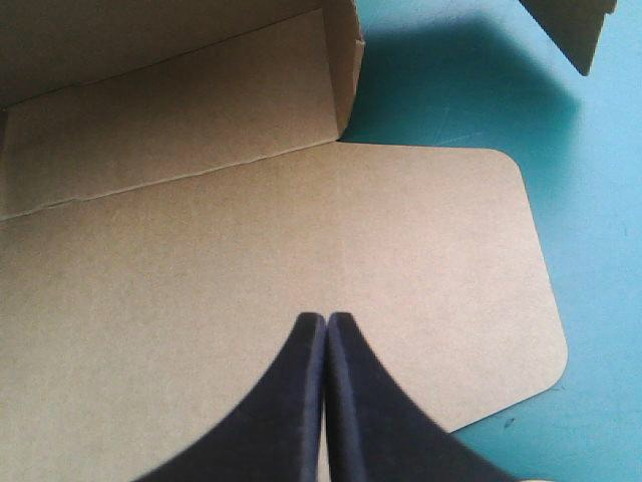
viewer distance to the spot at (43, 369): 29.2 cm
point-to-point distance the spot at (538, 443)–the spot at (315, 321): 15.8 cm
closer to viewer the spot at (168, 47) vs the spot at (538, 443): the spot at (538, 443)
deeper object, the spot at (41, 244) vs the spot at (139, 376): the spot at (41, 244)
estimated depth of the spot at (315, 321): 11.1 cm
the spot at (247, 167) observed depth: 31.0 cm
